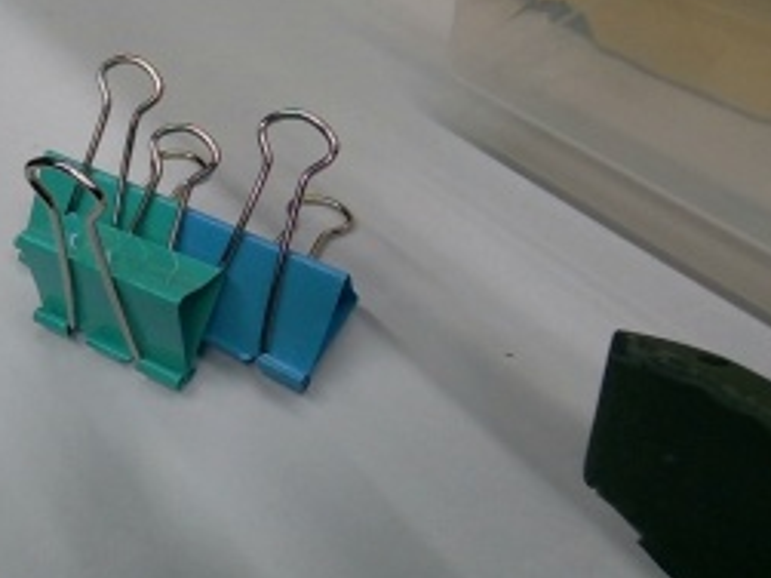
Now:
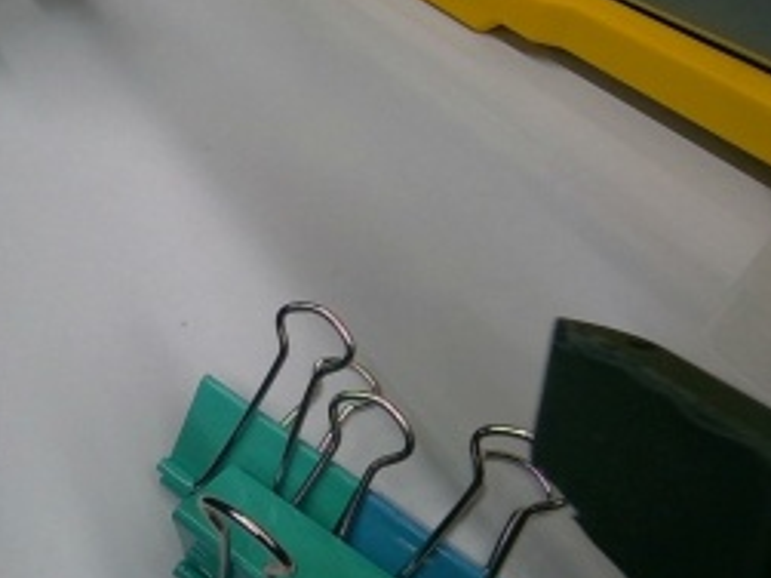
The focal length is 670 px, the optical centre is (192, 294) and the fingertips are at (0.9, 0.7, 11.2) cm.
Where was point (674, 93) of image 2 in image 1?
out of view
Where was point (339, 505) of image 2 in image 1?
[165, 225]
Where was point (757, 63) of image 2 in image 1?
out of view
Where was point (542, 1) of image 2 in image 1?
out of view
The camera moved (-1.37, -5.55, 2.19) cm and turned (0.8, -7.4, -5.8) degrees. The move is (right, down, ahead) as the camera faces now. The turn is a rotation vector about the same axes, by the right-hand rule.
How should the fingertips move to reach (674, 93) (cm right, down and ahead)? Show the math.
In image 1: out of view, so can't triangulate
Depth by eye ≈ 19.4 cm
Right of the camera ≈ 14.1 cm
Down from the camera ≈ -5.9 cm
Offset = (right, down, depth) - fingertips = (14.1, -5.9, 19.4) - (0.9, 0.7, 11.2) = (13.2, -6.6, 8.2) cm
Between the fingers? no
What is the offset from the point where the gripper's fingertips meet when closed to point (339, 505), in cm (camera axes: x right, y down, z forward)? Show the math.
In image 1: (165, 225)
Lens distortion: small
Without the rotation = (165, 225) rotated by (-0.8, 7.4, 5.8) degrees = (258, 236)
Parallax in y = 236 - 505 = -269 px
Pixels from centre = 236 - 294 = -58 px
Depth = (focal length × move down - pixels from centre × move ahead) / parallax = (670 × (-5.55) - (-58) × 2.19) / (-269) = (-3718.5 - (-127.02)) / (-269) = -3591.48 / (-269) = 13.4 cm
Right of the camera = (x - centre x) × depth / focal length = (339 - 192) × 13.4 / 670 = 2.9 cm
Down from the camera = (y - centre y) × depth / focal length = (505 - 294) × 13.4 / 670 = 4.2 cm
Offset = (right, down, depth) - fingertips = (2.9, 4.2, 13.4) - (0.9, 0.7, 11.2) = (2.0, 3.5, 2.2) cm
Between the fingers? no
